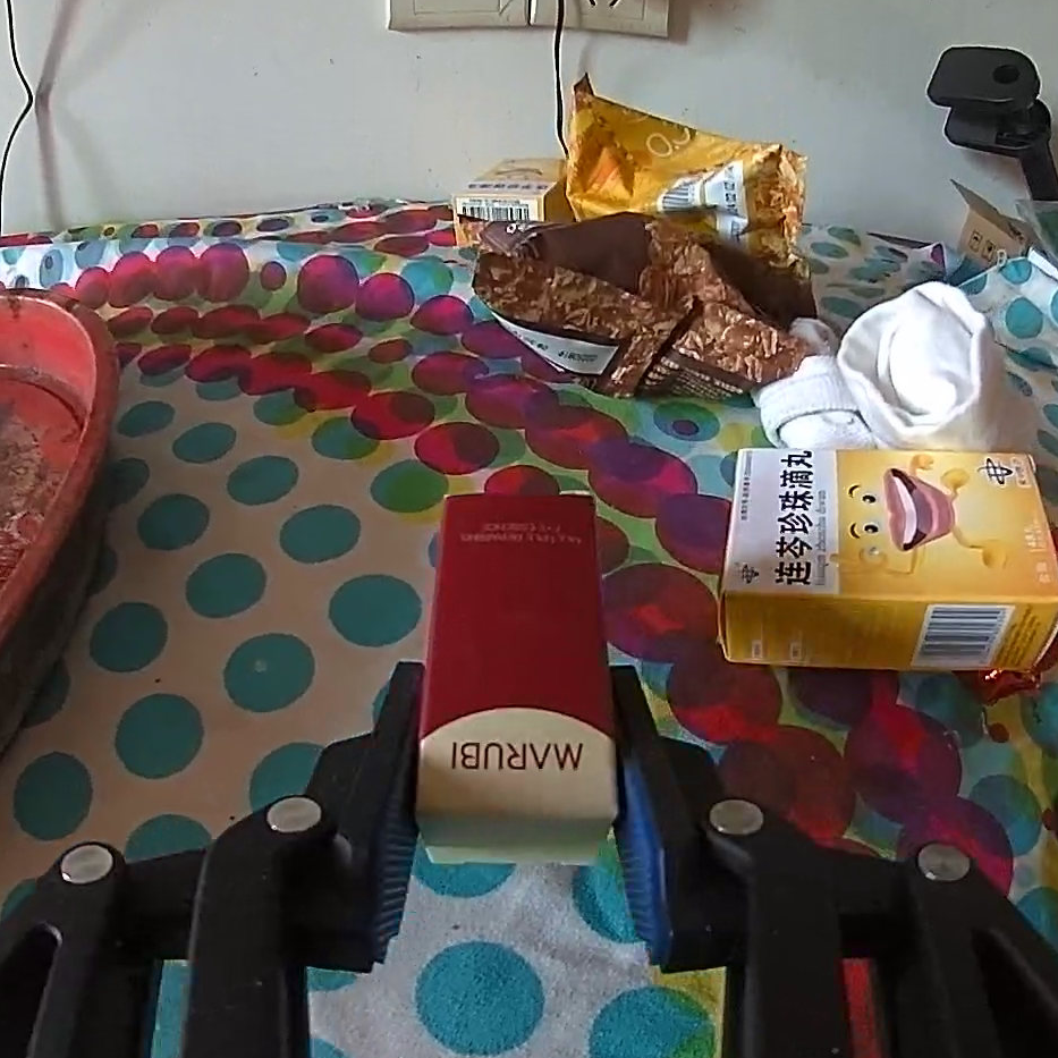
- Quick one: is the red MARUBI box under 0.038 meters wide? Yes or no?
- yes
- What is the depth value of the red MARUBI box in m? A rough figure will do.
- 0.11 meters
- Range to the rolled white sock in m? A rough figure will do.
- 0.17 meters
